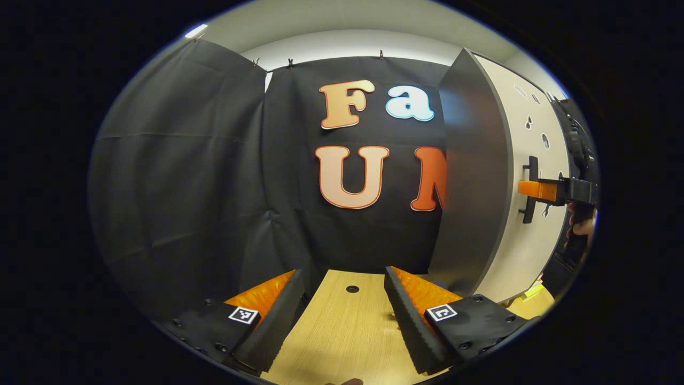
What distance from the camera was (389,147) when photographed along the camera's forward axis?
0.765 metres

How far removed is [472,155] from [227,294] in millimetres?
1174

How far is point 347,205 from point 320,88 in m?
0.767

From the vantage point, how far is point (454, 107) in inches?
16.64

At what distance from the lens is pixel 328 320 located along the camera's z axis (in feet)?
1.542

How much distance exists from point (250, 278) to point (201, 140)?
0.799 metres

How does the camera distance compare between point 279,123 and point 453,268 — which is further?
point 279,123

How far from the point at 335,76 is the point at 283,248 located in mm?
1179

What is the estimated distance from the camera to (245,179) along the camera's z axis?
0.746m

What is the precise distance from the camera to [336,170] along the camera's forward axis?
0.829m

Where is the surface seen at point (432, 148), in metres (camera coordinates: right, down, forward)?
(0.435, -0.248, 0.703)

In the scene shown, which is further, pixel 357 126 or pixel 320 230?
pixel 320 230

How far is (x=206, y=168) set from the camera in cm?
53.4

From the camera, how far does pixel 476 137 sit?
1.071 ft

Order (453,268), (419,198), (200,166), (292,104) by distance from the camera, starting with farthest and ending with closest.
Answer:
(292,104)
(419,198)
(200,166)
(453,268)

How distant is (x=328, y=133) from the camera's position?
825 mm

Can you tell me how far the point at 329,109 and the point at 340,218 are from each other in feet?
2.156

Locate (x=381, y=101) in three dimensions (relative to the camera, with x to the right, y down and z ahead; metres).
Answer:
(0.216, -0.553, 0.754)

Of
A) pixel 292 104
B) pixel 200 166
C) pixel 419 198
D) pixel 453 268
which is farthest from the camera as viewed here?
pixel 292 104

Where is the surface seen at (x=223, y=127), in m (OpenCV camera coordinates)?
(-0.539, -0.350, 0.596)

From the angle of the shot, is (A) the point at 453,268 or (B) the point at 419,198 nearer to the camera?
(A) the point at 453,268

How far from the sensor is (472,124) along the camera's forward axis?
33.5 centimetres

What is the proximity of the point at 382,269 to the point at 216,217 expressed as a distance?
876 mm
